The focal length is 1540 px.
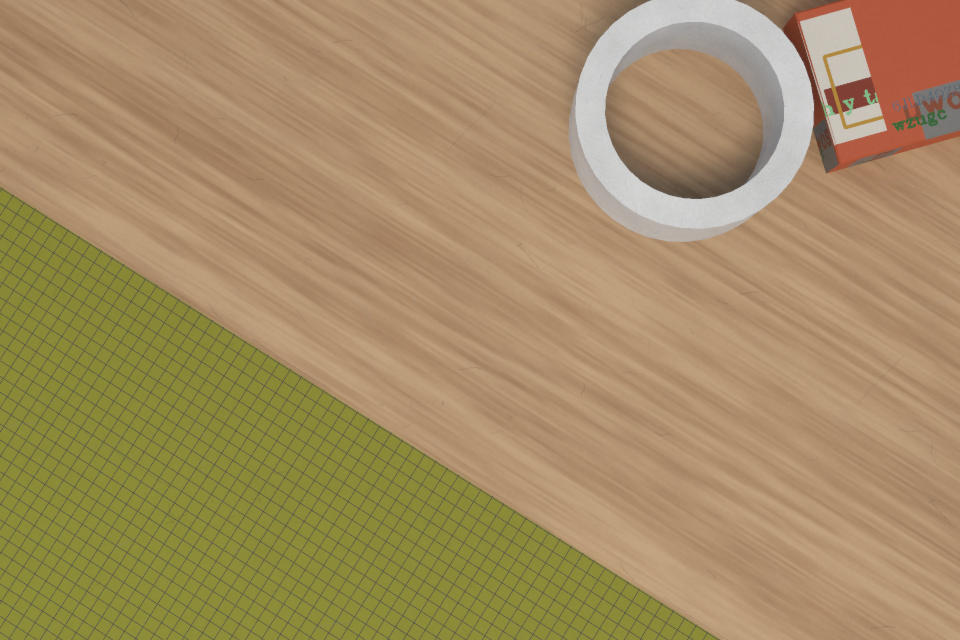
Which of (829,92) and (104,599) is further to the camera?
(104,599)

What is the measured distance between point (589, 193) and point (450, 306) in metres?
0.081

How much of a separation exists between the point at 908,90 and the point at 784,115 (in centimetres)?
6.3

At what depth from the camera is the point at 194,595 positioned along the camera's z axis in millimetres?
1374

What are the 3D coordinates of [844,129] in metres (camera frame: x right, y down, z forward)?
(0.159, -0.083, 0.671)

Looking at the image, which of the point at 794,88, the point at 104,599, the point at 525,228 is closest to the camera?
the point at 794,88

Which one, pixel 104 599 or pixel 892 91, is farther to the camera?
pixel 104 599

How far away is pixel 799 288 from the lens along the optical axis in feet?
2.280

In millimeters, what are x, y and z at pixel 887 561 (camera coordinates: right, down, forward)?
(182, 108, 687)

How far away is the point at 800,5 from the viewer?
703 millimetres

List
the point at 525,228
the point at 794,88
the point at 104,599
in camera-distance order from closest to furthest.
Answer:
the point at 794,88 < the point at 525,228 < the point at 104,599

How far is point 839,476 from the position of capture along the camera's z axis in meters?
0.690

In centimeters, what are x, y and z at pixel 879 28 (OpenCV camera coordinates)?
(17.5, -12.8, 67.4)

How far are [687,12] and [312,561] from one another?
83.5cm

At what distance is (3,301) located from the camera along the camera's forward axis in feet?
4.562

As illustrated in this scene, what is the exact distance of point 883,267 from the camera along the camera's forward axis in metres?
0.696

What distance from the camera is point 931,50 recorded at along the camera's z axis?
2.210ft

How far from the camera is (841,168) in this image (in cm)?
69.4

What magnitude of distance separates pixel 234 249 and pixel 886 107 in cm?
29.6

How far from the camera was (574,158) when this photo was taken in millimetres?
690

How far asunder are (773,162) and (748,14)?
0.211 ft

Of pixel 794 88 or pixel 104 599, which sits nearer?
pixel 794 88

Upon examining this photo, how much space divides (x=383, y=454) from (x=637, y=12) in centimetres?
78.5
